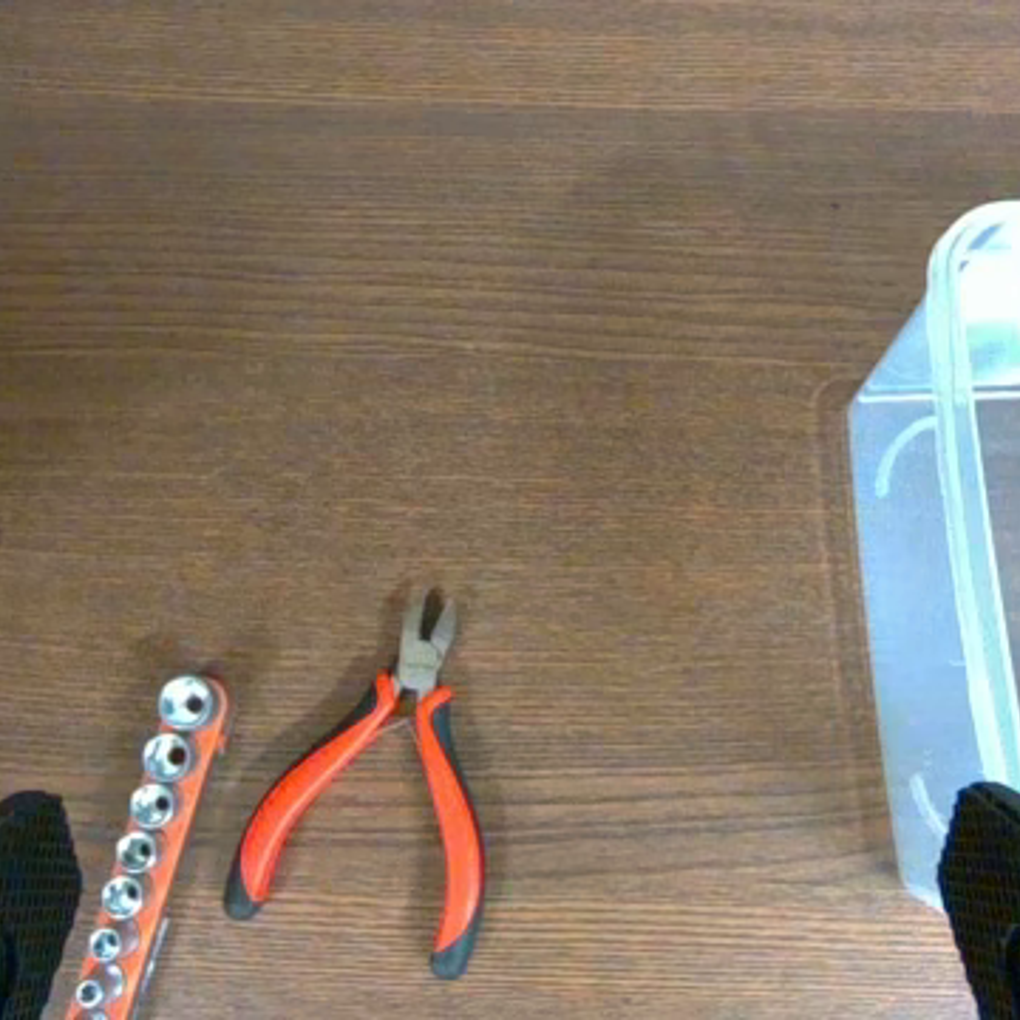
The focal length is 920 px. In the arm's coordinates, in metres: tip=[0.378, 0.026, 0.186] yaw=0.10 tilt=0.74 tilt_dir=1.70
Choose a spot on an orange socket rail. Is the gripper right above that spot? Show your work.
Orange socket rail: at (145, 868)
Where the gripper would land: (525, 801)
Error right in the image ~ -0.108 m
Error up in the image ~ -0.019 m
Image right, in the arm's axes = (cos(yaw), sin(yaw)) = (cos(0.10), sin(0.10)) = (0.995, 0.100)
Image up, in the arm's axes = (-sin(yaw), cos(yaw)) = (-0.100, 0.995)
Move = error right * image right + error up * image up = -0.108 * (0.995, 0.100) + (-0.019) * (-0.100, 0.995) = (-0.106, -0.030) m
New position = tip + move = (0.378, 0.026) + (-0.106, -0.030) = (0.272, -0.004) m
Distance to move = sqrt((-0.106)**2 + (-0.030)**2) = 0.110 m
Lined up (within 0.02 m)? 0.110 >= 0.02, so no
